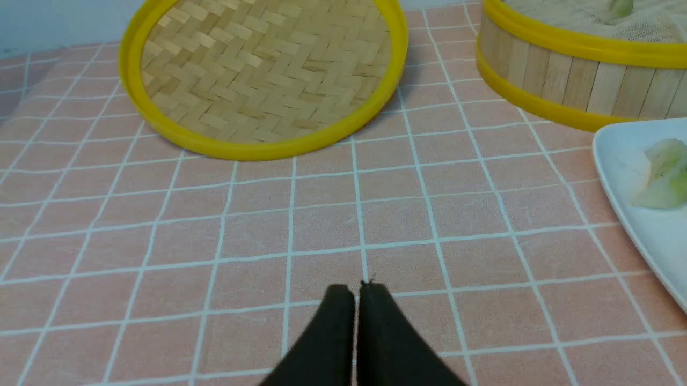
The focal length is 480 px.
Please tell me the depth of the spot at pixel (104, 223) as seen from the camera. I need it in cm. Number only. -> 34.7
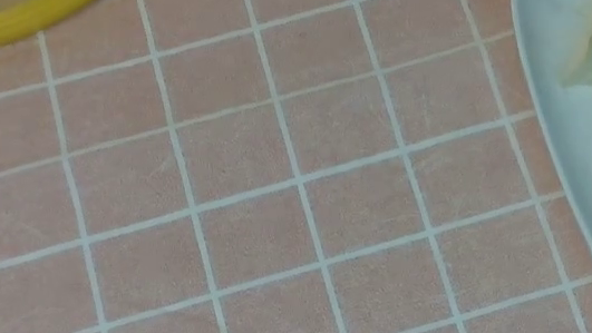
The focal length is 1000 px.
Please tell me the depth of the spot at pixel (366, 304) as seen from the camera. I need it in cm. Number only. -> 41.1
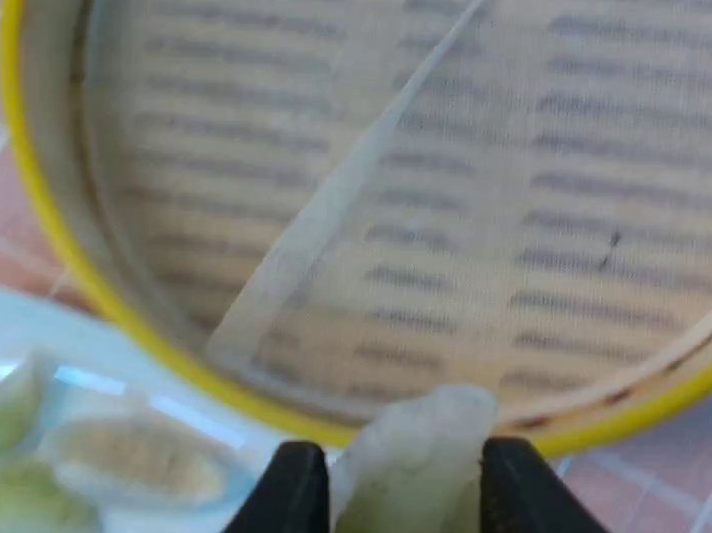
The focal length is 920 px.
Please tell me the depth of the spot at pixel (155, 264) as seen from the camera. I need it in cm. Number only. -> 28.8
